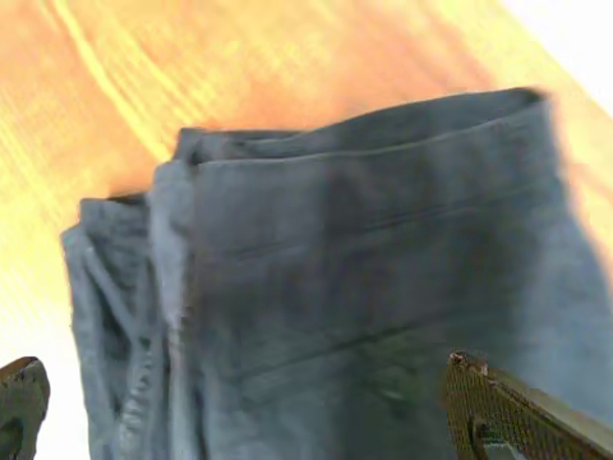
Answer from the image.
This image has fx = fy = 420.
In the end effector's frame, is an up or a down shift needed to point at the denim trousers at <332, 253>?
down
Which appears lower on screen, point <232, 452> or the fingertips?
point <232, 452>
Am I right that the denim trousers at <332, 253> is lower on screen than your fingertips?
no
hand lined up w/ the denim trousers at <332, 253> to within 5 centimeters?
no
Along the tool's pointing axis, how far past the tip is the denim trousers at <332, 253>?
roughly 16.5 centimeters
